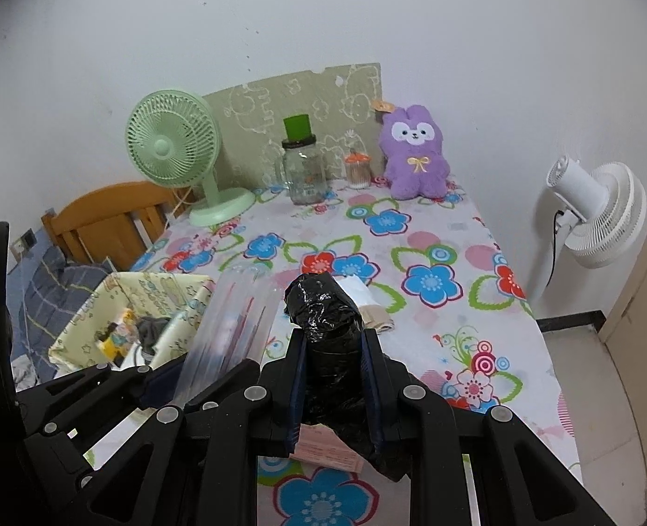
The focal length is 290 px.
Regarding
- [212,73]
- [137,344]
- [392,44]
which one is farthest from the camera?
[212,73]

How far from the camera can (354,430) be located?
0.339 feet

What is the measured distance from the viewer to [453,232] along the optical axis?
444 mm

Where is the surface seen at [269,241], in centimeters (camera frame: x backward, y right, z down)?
(-50.8, -9.7, -3.7)

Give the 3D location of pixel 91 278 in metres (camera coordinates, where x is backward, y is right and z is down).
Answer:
(-0.830, -0.888, 0.058)

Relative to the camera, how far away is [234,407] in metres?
0.072

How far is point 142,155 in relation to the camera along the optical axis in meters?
0.480

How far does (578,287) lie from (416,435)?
48.85 inches

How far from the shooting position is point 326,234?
49.7cm

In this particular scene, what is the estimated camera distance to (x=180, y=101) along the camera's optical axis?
0.425m

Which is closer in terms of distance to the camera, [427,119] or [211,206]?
[427,119]

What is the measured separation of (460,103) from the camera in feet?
1.794

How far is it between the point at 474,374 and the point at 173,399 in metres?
0.262

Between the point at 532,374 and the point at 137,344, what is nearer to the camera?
the point at 532,374

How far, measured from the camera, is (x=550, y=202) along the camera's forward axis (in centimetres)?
64.0

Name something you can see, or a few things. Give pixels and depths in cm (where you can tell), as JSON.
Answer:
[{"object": "white fan", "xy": [601, 216]}, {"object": "crumpled black bag", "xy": [323, 309], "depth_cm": 11.2}, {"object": "white packet", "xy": [358, 289], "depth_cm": 35.3}, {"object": "pink paper", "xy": [327, 452], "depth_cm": 21.0}, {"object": "beige roll", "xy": [379, 317], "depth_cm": 31.1}]

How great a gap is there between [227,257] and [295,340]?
0.420 meters

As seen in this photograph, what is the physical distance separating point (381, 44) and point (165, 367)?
27.07 inches
